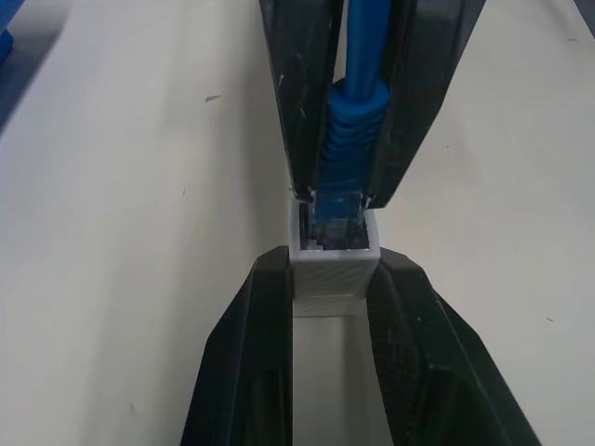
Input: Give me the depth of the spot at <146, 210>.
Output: 122 millimeters
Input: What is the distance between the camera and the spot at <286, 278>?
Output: 76 millimeters
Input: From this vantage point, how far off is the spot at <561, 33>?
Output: 163 millimeters
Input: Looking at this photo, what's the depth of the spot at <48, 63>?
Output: 167 millimeters
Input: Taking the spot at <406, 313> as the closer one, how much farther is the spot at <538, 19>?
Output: 101 millimeters
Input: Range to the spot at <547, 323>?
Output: 102 millimeters
